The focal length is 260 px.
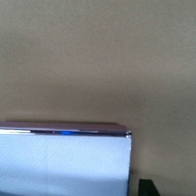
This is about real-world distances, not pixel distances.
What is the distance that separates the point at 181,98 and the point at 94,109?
1.90 inches

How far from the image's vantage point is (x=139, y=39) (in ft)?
0.46

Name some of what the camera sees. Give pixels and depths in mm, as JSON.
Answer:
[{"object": "phone", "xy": [60, 187], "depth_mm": 143}]

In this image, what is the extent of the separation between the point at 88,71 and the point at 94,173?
0.06 meters

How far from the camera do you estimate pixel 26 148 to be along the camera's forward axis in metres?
0.14

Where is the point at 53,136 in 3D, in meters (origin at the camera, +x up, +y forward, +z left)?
(-0.020, 0.136, 0.023)

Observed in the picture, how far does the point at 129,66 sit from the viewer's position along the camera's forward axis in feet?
0.47

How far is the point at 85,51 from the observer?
5.56 inches

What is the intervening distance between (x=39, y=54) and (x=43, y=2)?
2.7cm

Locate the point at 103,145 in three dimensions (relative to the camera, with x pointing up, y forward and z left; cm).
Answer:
(-2.5, 13.9, -0.3)

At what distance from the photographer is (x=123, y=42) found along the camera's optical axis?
14.1 centimetres

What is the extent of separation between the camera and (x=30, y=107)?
14.6 cm

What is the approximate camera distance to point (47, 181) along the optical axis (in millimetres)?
142

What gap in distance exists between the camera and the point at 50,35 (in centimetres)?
13.9

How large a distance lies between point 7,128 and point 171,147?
0.09 m
